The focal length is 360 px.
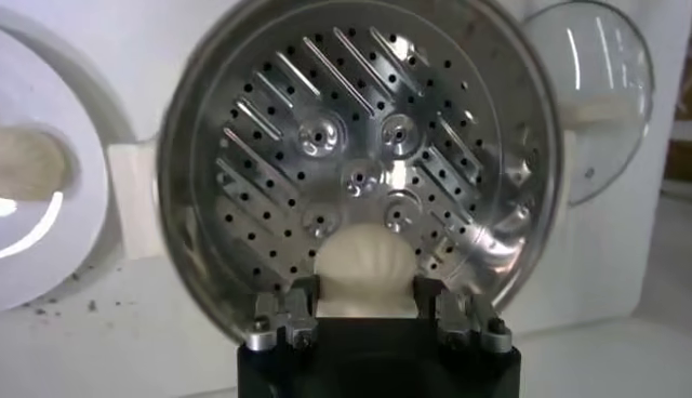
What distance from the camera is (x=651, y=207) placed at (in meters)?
0.579

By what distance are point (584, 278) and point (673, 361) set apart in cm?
15.2

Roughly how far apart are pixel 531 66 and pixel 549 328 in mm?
510

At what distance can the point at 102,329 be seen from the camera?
1.446 feet

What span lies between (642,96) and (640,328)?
1.248 ft

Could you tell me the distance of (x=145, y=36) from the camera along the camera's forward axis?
0.377 meters

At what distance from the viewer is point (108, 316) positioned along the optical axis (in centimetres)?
43.9

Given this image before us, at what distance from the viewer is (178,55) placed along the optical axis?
38.7cm

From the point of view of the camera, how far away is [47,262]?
0.385 meters

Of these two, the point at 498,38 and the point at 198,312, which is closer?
the point at 498,38

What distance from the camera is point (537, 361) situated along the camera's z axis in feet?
1.740

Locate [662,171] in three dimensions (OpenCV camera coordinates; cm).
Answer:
(50.1, -4.7, 56.3)

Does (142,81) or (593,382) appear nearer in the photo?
(142,81)

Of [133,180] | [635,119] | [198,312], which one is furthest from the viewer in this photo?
[635,119]

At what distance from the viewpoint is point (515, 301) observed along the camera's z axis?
56.7cm

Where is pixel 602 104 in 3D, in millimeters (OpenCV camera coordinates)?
(331, -126, 459)

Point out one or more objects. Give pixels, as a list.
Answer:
- steamer [357, 162]

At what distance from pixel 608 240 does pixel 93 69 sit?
754 mm
